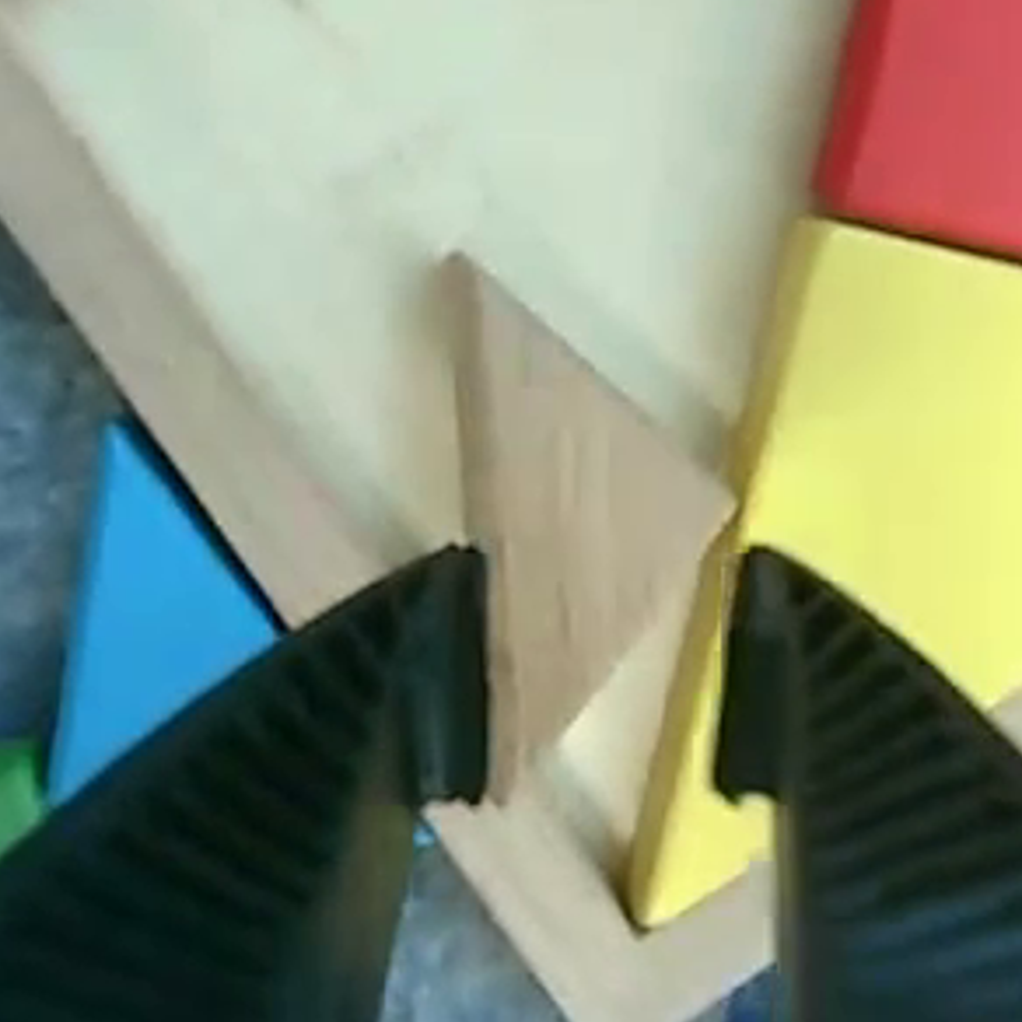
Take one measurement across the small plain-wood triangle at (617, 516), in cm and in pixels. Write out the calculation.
True size ≈ 2.4 cm
Edges: (468, 531), (733, 505)
Size in the image = sqrt((733 - 468)^2 + (531 - 505)^2) = 266 px
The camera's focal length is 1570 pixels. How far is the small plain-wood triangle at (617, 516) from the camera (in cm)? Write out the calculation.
Depth = focal length * true size / size in the image = 1570 * 2.4 / 266 = 14.2 cm
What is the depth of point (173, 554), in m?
0.139
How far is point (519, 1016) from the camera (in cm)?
15.6
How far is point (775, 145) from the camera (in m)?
0.146
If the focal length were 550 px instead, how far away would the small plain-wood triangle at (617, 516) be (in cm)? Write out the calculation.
Depth = focal length * true size / size in the image = 550 * 2.4 / 266 = 5.0 cm
